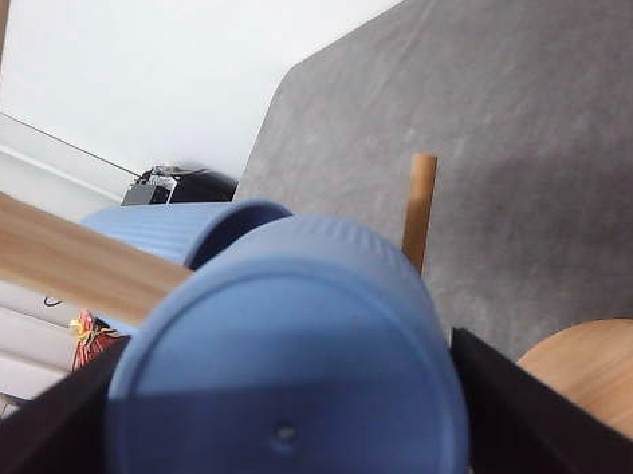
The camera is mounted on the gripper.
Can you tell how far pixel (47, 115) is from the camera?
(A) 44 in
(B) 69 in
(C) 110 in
B
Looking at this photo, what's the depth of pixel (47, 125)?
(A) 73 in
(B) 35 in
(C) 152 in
A
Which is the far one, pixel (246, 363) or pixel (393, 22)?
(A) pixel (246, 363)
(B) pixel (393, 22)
B
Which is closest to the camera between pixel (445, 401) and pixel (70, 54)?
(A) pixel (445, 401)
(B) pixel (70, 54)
A
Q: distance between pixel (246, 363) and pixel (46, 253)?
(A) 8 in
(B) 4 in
B
